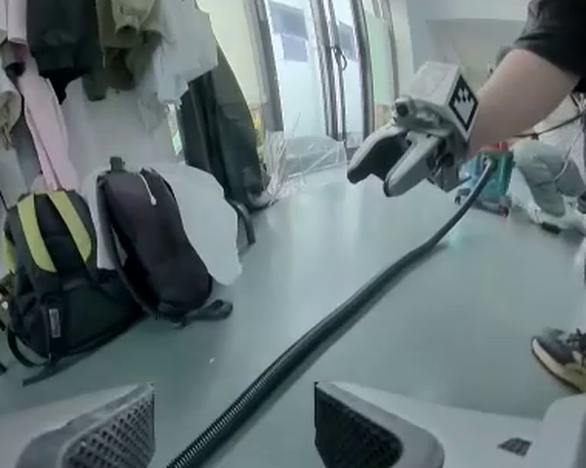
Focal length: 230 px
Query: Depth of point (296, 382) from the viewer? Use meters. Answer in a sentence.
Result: The photo places point (296, 382) at a depth of 0.396 m.
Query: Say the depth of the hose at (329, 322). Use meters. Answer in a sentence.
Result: The hose at (329, 322) sits 0.493 m from the camera.
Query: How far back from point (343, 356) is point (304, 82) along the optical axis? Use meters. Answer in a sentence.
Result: Relative to point (343, 356), point (304, 82) is further back by 1.562 m.
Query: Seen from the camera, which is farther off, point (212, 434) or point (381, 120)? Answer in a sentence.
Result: Given point (212, 434) and point (381, 120), the farther one from the lens is point (381, 120).
